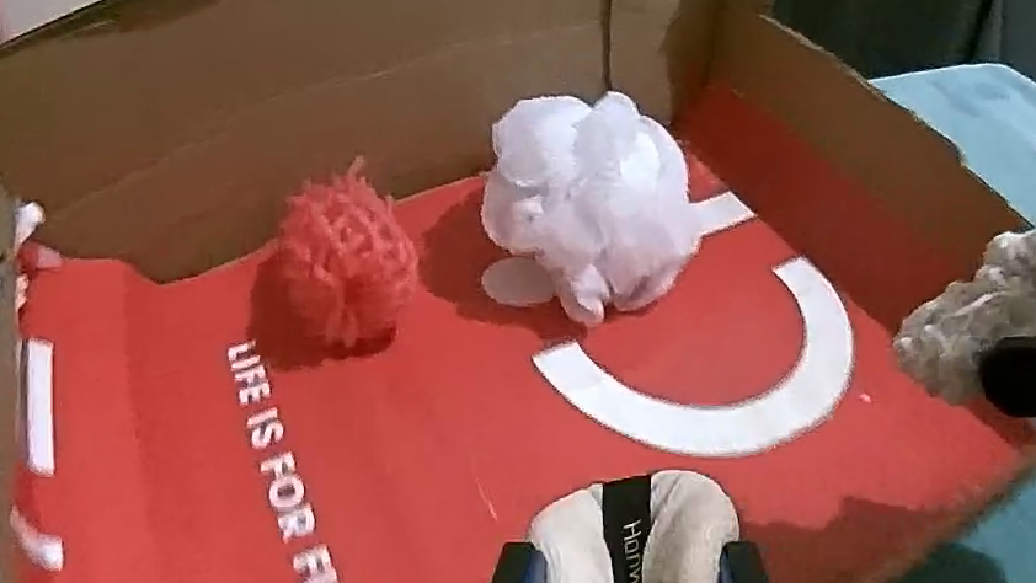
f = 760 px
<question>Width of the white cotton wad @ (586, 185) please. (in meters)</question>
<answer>0.089</answer>
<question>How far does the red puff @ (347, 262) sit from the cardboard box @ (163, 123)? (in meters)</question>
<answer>0.108</answer>
